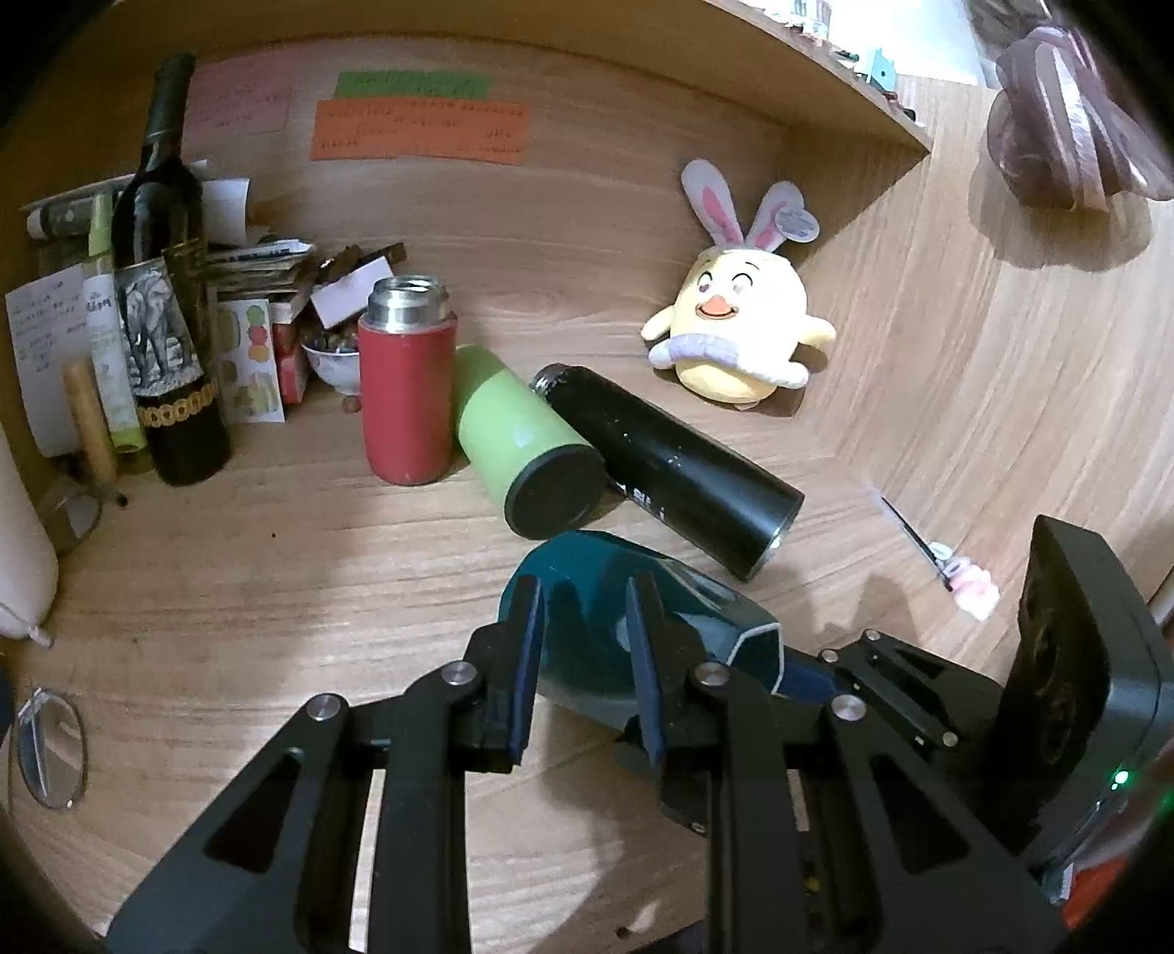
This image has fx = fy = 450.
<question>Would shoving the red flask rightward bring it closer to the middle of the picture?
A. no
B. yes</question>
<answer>B</answer>
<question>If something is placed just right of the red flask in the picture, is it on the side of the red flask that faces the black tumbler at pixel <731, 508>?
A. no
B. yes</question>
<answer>B</answer>
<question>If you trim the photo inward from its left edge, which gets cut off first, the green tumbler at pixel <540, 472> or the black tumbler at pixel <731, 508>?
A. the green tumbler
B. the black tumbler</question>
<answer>A</answer>
